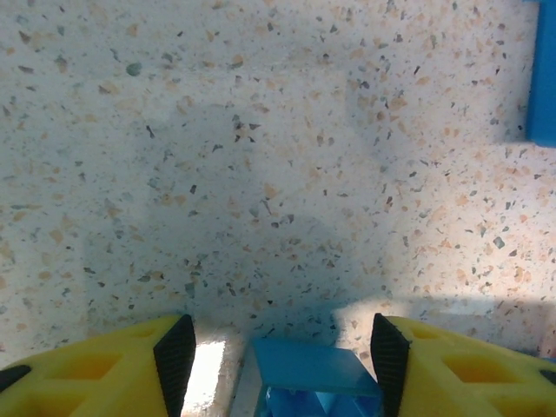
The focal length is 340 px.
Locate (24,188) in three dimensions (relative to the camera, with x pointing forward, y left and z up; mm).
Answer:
(79, 60, 5)

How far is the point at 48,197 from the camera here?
80mm

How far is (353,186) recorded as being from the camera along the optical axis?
0.097 meters

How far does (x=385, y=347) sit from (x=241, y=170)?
5.7 cm

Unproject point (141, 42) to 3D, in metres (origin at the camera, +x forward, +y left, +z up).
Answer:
(0.079, 0.032, 0.039)

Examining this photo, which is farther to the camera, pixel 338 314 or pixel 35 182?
pixel 338 314

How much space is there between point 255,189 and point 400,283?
0.182 ft

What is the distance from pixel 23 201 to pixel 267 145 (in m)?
0.060

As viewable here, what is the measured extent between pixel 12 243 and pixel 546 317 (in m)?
0.171

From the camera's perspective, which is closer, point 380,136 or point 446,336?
point 446,336

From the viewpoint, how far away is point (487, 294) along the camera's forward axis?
0.115 metres

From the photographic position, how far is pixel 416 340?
73mm

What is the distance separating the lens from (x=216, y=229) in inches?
3.56

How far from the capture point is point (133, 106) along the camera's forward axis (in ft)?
0.266

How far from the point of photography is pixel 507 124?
0.346 feet

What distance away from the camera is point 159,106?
0.082m
